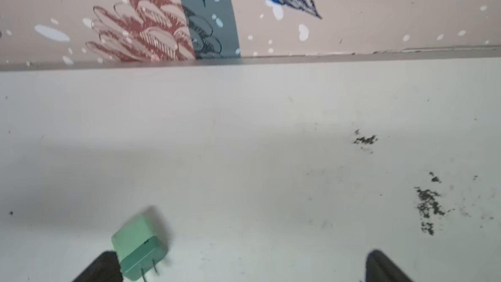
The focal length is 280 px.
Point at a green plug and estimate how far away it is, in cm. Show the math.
Pixel: (140, 249)
Endpoints: (122, 227), (150, 269)
Span in the image = √((150 - 122)² + (269 - 227)²) = 50 px
Actual span ≈ 5.0 cm
Distance from the camera = focal length × actual span / span in the image = 280 × 5.0 / 50 = 28.0 cm
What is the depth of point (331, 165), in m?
0.343
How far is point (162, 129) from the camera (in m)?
0.418
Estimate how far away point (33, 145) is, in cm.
43.7
